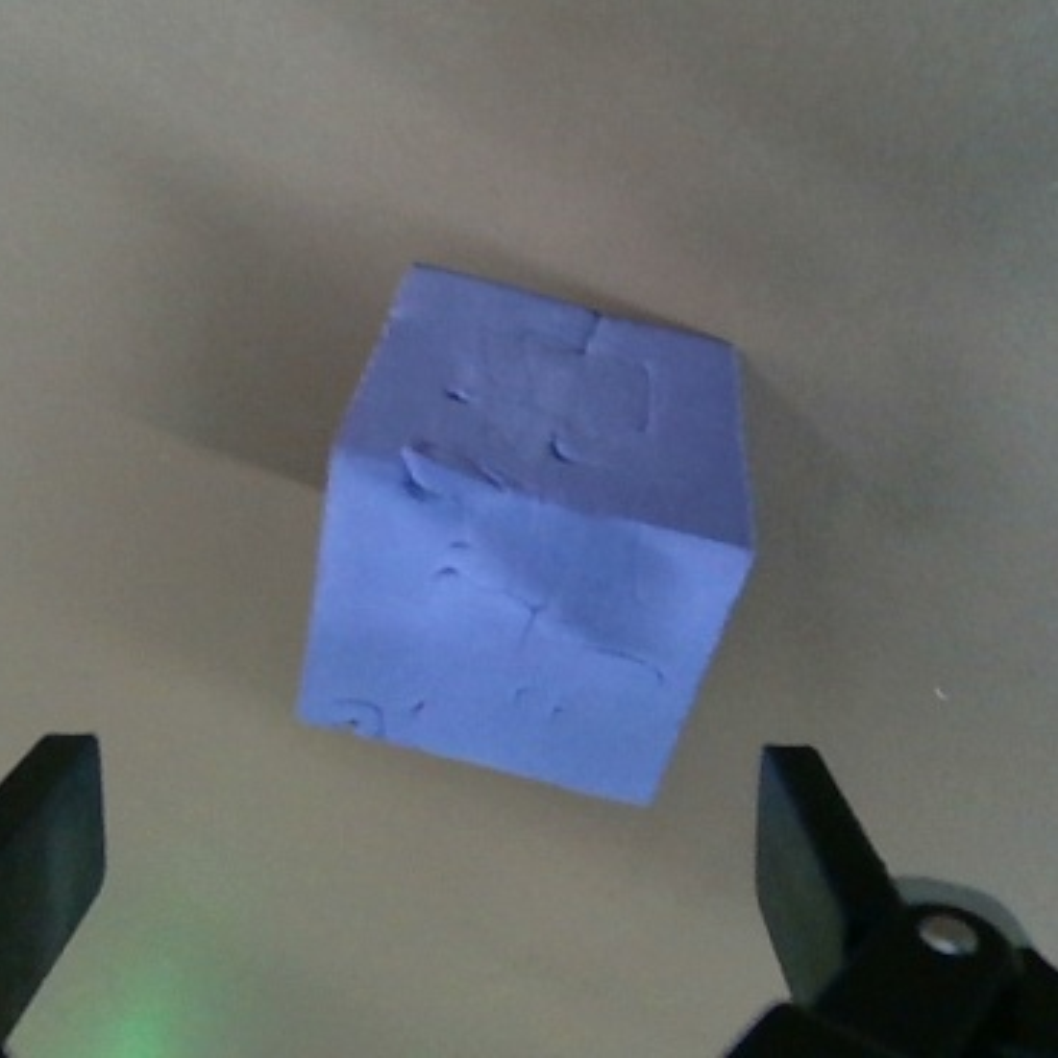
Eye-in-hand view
The physical width of the purple block comes out to 6 cm.
